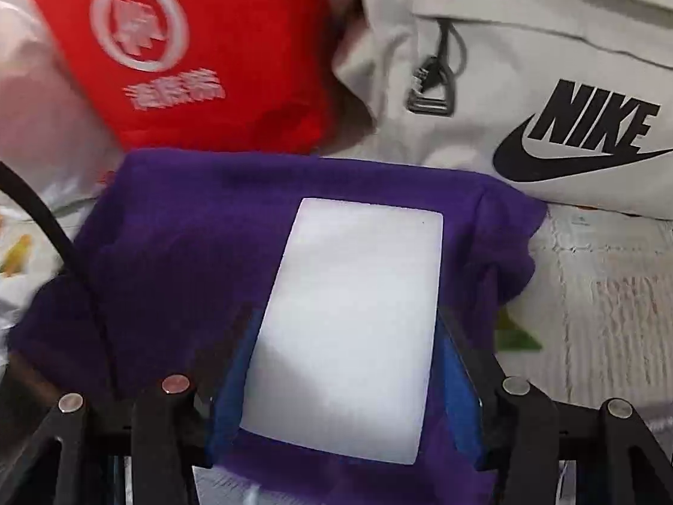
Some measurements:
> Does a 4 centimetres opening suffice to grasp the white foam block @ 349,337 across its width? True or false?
False.
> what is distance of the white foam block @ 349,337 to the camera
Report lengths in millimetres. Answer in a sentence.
From the lens, the white foam block @ 349,337 is about 103 millimetres away.
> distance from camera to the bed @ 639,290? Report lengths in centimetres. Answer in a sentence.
The camera is separated from the bed @ 639,290 by 19.5 centimetres.
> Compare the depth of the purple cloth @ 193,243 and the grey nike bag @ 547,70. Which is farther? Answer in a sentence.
Of the purple cloth @ 193,243 and the grey nike bag @ 547,70, the one farther from the camera is the purple cloth.
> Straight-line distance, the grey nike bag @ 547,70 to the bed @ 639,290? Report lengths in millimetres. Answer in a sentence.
The straight-line distance between the grey nike bag @ 547,70 and the bed @ 639,290 is 163 millimetres.
